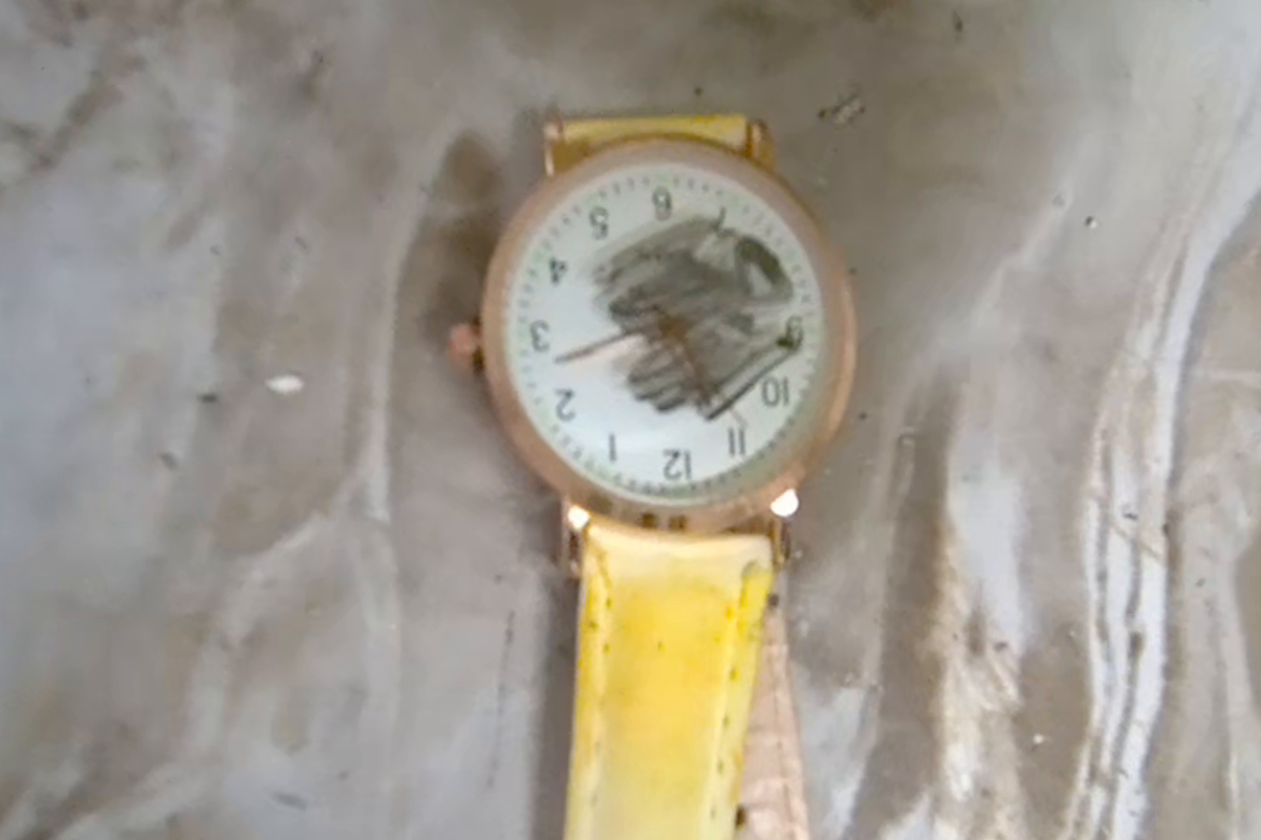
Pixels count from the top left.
**Question:** Give the depth of the dark grey scribble at (691,286) relative to the camera. In m, please. Round it. Format: JSON
**Answer:** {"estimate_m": 0.10}

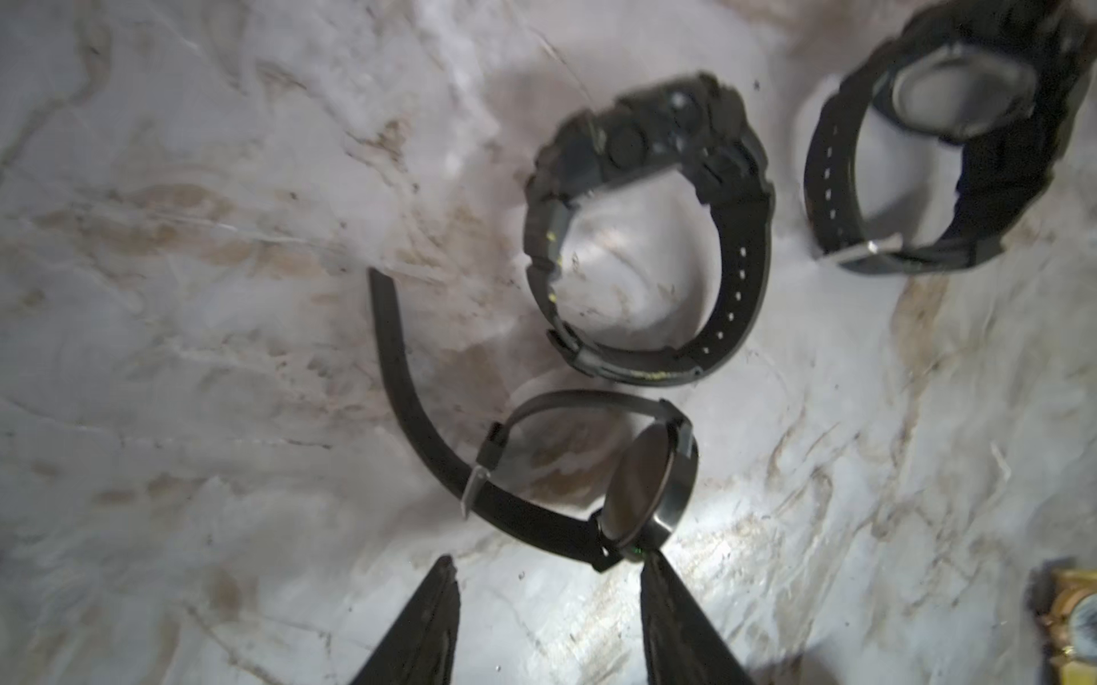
**Question:** Give the depth of the chunky black watch at (672,124) relative to the camera. In m, please. Round it. Format: JSON
**Answer:** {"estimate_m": 0.09}

